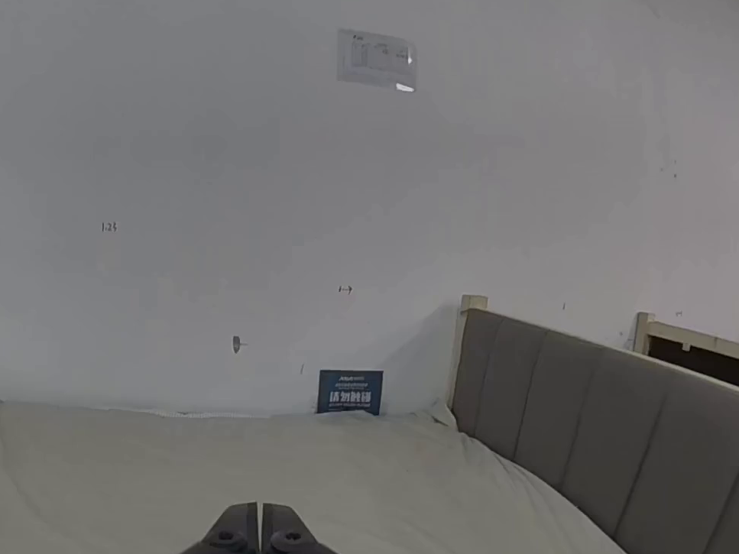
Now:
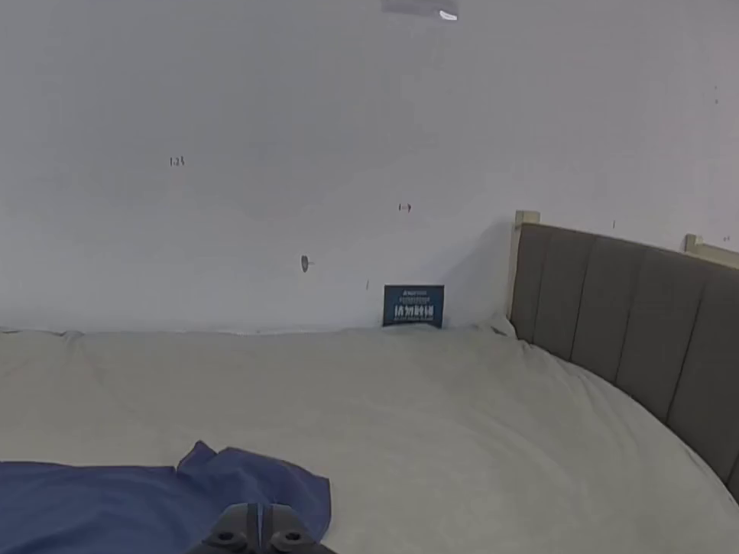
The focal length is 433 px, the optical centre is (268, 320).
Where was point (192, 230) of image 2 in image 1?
[121, 301]
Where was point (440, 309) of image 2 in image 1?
[378, 396]
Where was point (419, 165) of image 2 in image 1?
[364, 244]
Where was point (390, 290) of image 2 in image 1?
[325, 375]
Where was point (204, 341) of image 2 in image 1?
[125, 422]
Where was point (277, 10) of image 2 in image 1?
[227, 71]
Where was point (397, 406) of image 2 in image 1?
[322, 516]
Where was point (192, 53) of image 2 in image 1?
[136, 111]
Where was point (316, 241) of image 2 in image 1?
[250, 321]
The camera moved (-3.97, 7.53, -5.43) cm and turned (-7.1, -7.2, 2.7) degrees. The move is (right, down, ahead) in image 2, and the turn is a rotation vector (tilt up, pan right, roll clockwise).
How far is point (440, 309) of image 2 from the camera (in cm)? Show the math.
Same point in image 1: (378, 396)
Lens distortion: too large to triangulate
Estimated depth ≈ 117.5 cm
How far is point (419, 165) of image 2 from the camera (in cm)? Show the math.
Same point in image 1: (364, 244)
Lens distortion: too large to triangulate
Estimated depth ≈ 107.2 cm
